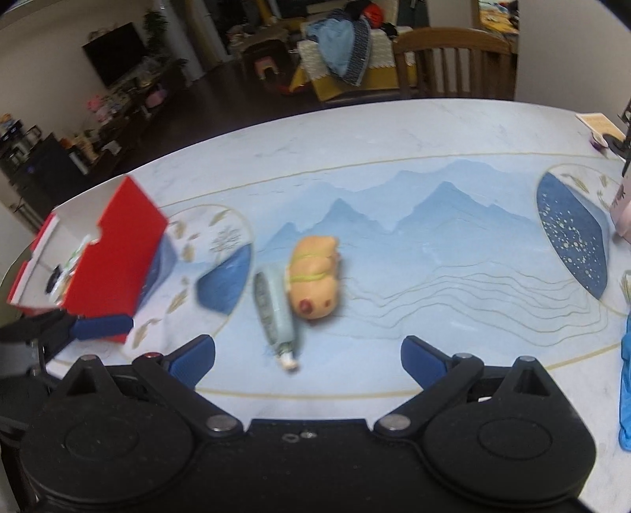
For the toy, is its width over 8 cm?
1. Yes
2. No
2.
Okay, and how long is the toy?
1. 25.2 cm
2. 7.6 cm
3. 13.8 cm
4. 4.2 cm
2.
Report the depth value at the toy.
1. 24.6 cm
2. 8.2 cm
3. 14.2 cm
1.
